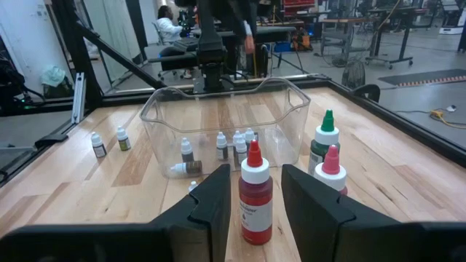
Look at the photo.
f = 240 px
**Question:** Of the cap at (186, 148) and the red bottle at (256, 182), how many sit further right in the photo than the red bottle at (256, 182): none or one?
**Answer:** none

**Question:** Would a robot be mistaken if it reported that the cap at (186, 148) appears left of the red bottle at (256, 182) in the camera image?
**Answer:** no

